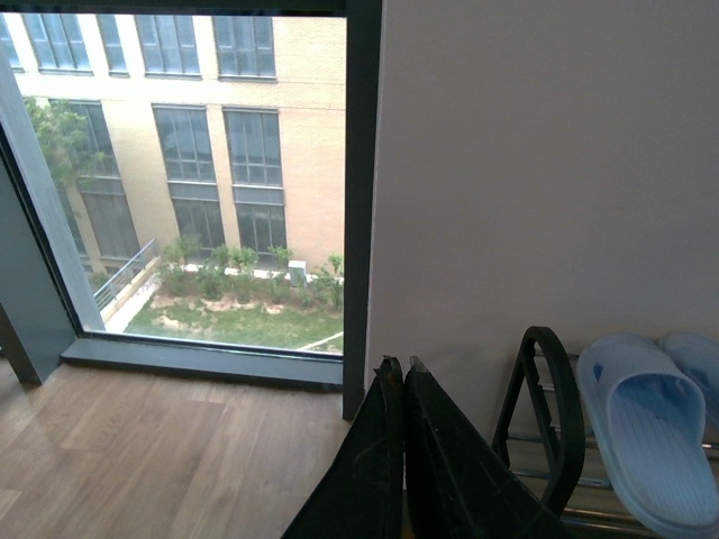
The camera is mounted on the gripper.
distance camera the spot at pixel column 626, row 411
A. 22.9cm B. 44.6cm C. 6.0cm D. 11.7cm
B
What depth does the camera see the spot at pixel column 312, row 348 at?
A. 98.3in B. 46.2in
B
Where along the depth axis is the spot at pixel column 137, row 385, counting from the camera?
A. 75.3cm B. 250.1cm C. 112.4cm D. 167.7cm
C
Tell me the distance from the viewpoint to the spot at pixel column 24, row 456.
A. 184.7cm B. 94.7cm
B
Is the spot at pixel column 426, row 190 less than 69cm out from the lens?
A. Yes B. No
A
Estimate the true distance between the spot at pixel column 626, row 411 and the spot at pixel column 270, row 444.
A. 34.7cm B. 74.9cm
B
